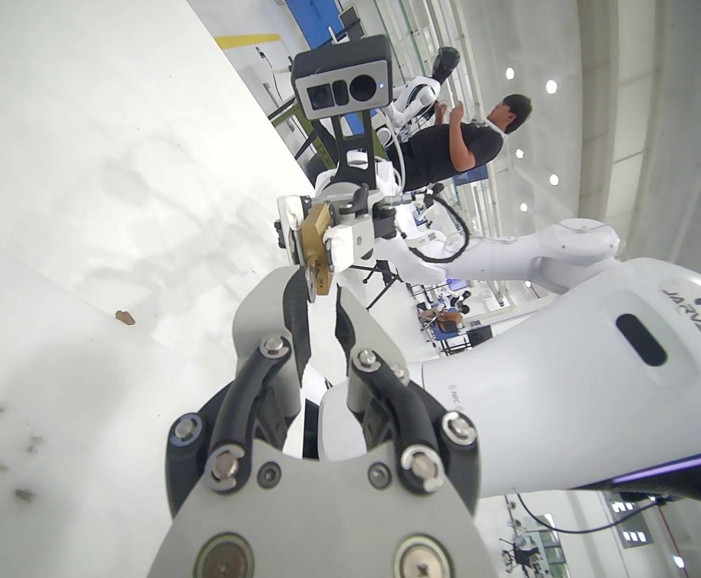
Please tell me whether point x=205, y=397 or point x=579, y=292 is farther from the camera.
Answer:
Point x=579, y=292, by depth.
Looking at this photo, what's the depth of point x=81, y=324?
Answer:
Somewhere near 16.5 centimetres.
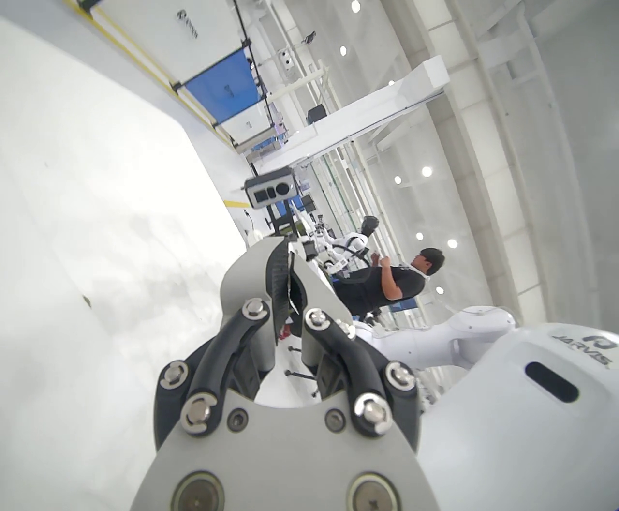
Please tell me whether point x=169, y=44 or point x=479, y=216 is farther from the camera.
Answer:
Point x=479, y=216, by depth.
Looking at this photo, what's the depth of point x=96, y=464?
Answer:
Somewhere near 15.2 centimetres.
